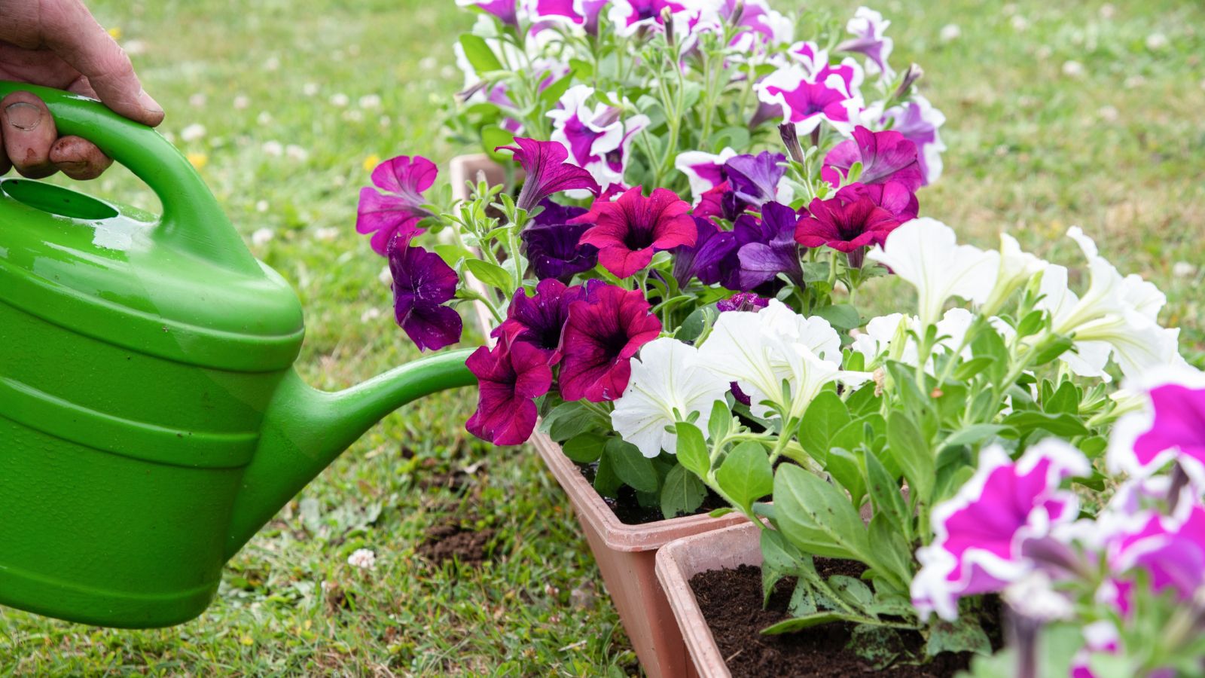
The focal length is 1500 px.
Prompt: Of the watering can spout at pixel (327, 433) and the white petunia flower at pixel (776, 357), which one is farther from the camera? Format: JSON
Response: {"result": "watering can spout"}

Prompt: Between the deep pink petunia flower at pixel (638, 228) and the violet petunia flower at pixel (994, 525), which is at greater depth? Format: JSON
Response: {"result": "deep pink petunia flower"}

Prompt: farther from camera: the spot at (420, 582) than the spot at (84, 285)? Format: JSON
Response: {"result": true}

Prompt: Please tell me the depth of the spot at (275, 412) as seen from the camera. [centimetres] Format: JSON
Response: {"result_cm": 104.4}

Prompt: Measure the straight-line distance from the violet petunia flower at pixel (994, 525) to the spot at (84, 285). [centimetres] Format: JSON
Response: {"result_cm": 59.5}

